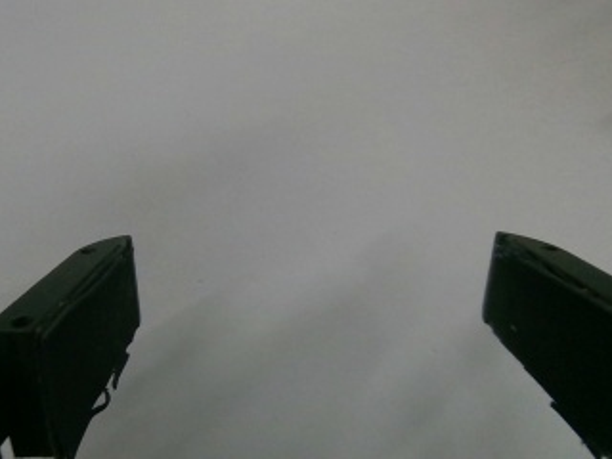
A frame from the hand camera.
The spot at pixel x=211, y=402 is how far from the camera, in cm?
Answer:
around 11.2 cm
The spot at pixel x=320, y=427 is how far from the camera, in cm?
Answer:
around 11.2 cm
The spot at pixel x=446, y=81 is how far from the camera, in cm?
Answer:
around 19.7 cm
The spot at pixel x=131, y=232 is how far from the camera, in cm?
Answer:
around 13.6 cm
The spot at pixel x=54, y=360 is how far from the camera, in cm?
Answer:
around 5.9 cm
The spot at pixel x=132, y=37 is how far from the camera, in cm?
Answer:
around 19.1 cm
